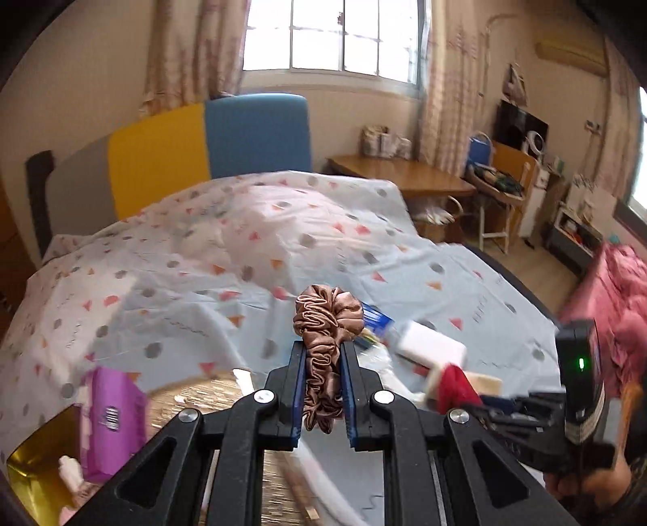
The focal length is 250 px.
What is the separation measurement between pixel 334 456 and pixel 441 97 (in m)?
1.48

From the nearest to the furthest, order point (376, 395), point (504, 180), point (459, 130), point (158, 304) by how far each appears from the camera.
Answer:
point (376, 395), point (158, 304), point (459, 130), point (504, 180)

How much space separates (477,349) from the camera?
0.33m

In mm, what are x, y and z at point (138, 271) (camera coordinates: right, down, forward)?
(-407, -24, 443)

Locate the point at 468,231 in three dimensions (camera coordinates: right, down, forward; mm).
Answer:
(1114, -389, 1618)

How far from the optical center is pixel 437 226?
928 millimetres

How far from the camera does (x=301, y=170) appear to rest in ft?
2.76

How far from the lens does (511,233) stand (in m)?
1.52

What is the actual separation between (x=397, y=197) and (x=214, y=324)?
65.6 cm

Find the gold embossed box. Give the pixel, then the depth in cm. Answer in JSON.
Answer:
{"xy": [193, 399], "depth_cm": 17.1}

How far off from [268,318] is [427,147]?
131.7cm

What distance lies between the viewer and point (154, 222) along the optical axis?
0.65 meters

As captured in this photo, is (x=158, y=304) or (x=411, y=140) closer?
(x=158, y=304)

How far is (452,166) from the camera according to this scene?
1.19m

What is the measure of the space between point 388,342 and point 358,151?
116.3 centimetres

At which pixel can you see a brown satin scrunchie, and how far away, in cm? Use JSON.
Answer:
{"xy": [324, 323], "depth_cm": 12.2}

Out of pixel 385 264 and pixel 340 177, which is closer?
pixel 385 264

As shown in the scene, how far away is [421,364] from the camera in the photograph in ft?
1.03

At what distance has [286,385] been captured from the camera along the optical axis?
8.3 centimetres

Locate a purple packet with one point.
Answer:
(108, 421)
